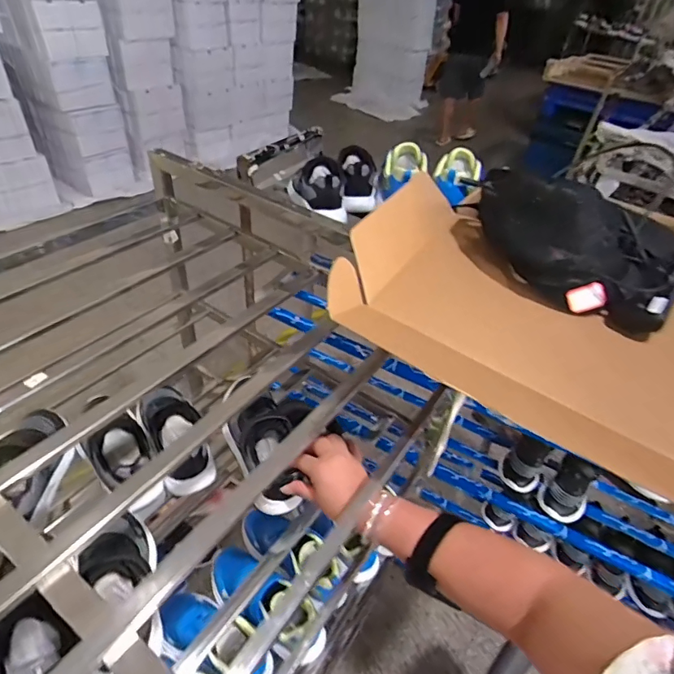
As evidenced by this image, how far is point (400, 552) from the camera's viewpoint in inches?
18.53

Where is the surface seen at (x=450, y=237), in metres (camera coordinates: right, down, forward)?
(0.154, -0.136, 0.620)

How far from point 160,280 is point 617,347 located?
0.824 m

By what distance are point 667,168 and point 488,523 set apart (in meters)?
1.008

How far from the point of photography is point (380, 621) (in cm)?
123.1

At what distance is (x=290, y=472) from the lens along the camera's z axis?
1.837 feet

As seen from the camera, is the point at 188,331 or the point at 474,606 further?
the point at 188,331

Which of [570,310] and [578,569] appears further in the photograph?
[578,569]

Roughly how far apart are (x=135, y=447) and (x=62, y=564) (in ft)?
0.847

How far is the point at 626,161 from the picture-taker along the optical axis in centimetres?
125.8

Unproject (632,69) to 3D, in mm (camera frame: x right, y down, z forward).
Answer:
(1286, -1164, 1959)

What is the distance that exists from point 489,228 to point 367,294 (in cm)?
18.5

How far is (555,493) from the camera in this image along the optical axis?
3.070ft

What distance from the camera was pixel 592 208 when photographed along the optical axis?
1.636 ft

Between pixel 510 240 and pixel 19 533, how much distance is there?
57.9 cm

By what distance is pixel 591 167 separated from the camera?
1215mm

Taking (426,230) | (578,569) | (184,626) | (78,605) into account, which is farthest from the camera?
(578,569)

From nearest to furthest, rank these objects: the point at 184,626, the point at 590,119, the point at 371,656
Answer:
the point at 184,626
the point at 371,656
the point at 590,119

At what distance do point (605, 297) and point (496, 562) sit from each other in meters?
0.315

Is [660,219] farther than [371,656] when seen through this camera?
No

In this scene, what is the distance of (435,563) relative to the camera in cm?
44.4

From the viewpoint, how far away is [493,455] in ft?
3.295

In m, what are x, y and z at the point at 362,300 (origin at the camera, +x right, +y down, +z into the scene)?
(0.029, -0.043, 0.528)
